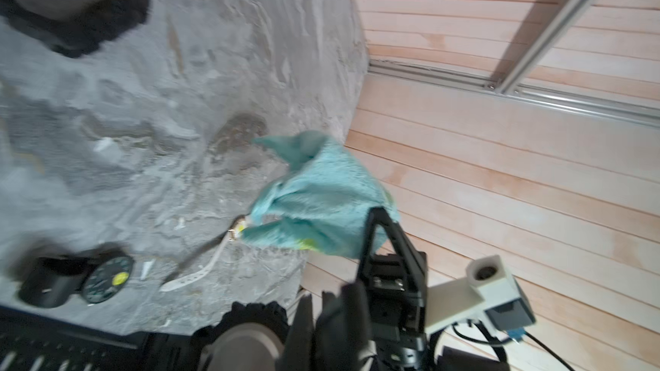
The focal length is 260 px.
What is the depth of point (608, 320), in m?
0.59
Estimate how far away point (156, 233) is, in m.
0.26
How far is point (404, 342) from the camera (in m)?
0.23
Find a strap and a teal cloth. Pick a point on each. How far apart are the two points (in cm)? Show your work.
Strap: pixel (72, 37), depth ~ 12.9 cm
Teal cloth: pixel (320, 200), depth ~ 24.8 cm
Gap across the image ~ 15.8 cm
Depth gap = 24.8 - 12.9 = 11.9 cm
Distance = sqrt(gap across the image**2 + depth gap**2) = sqrt(15.8**2 + 11.9**2) = 19.8 cm
